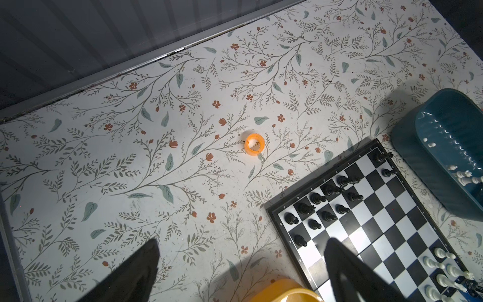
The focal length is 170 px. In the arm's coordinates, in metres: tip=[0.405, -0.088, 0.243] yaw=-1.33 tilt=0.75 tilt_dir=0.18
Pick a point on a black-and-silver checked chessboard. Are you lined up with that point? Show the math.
Black-and-silver checked chessboard: at (388, 230)
Spot straight below the gripper: (232, 217)
Error right in the picture: about 0.293 m
Error up in the picture: about -0.023 m
Picture right, in the arm's axes = (cos(yaw), sin(yaw)) = (cos(-1.33), sin(-1.33)) = (0.238, -0.971)
Picture up, in the arm's axes = (-sin(yaw), cos(yaw)) = (0.971, 0.238)
Move = error right * picture right + error up * picture up = 0.293 * (0.238, -0.971) + (-0.023) * (0.971, 0.238) = (0.047, -0.290) m
Goal = tip + move = (0.405, -0.088) + (0.047, -0.290) = (0.452, -0.378) m
Distance to move = sqrt(0.047^2 + (-0.290)^2) = 0.294 m
Lined up (within 0.02 m)? 0.294 >= 0.02, so no
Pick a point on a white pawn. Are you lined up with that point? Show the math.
White pawn: at (440, 253)
Spot straight below the gripper: (232, 217)
Error right in the picture: about 0.383 m
Error up in the picture: about -0.061 m
Picture right, in the arm's axes = (cos(yaw), sin(yaw)) = (cos(-1.33), sin(-1.33)) = (0.238, -0.971)
Picture up, in the arm's axes = (-sin(yaw), cos(yaw)) = (0.971, 0.238)
Move = error right * picture right + error up * picture up = 0.383 * (0.238, -0.971) + (-0.061) * (0.971, 0.238) = (0.032, -0.386) m
Goal = tip + move = (0.405, -0.088) + (0.032, -0.386) = (0.437, -0.474) m
Distance to move = sqrt(0.032^2 + (-0.386)^2) = 0.387 m
Lined up (within 0.02 m)? 0.387 >= 0.02, so no
